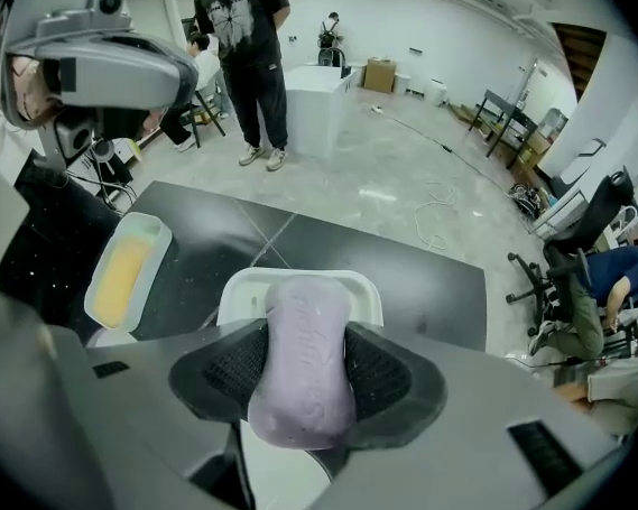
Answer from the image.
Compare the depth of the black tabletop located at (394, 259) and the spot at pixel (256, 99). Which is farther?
The spot at pixel (256, 99).

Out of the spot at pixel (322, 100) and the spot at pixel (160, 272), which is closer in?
The spot at pixel (160, 272).

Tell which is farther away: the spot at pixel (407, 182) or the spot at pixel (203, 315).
The spot at pixel (407, 182).

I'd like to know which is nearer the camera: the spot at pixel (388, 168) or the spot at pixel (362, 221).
The spot at pixel (362, 221).

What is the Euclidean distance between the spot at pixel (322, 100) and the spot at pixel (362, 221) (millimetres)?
941 millimeters.

